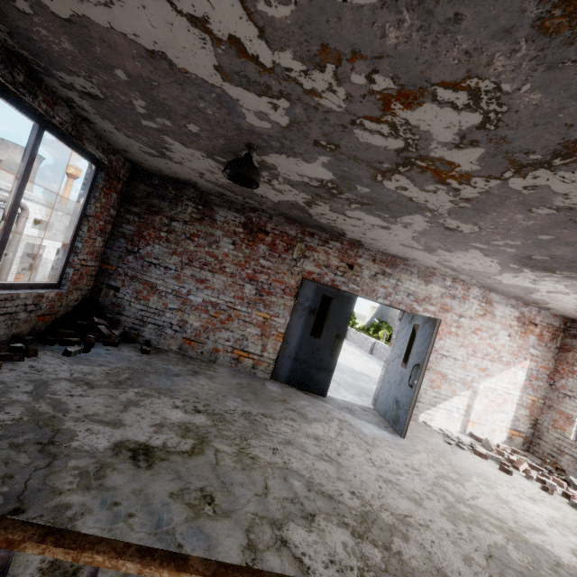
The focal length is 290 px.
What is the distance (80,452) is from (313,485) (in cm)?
216

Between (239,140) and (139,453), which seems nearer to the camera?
(139,453)

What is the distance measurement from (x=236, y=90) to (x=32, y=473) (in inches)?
128

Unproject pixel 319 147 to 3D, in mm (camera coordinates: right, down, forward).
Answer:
(296, -1345, 2750)

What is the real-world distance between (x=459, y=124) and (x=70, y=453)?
382 centimetres

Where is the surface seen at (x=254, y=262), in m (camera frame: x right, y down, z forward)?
(-0.68, -0.52, 5.84)

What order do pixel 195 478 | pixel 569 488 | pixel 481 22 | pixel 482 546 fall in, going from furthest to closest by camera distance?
pixel 569 488 > pixel 482 546 > pixel 195 478 > pixel 481 22

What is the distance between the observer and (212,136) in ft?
10.6

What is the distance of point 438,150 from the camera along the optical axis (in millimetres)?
2240

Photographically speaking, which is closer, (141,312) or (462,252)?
(462,252)

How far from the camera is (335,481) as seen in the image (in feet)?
10.3

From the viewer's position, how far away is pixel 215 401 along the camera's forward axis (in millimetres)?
4117

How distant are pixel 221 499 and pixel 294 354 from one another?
359cm

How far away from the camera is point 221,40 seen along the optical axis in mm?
1852

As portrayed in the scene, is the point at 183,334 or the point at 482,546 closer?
the point at 482,546

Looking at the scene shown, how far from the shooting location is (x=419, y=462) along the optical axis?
425cm

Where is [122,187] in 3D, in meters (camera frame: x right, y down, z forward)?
(-3.14, -1.90, 5.45)

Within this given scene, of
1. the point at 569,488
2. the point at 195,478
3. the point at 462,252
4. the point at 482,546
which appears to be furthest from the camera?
the point at 569,488

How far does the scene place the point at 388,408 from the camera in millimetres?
5645

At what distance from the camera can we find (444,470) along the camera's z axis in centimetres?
427

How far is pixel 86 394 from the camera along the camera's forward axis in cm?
327

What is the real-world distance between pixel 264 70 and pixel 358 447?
4478 millimetres

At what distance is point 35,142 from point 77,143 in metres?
0.68
